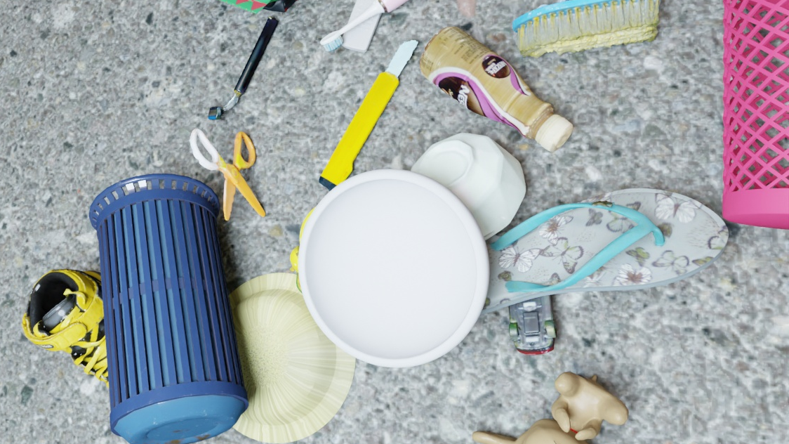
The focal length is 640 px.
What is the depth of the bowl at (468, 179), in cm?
62.2
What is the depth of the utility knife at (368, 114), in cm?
71.1
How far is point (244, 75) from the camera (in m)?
0.767
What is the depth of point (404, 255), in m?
0.560
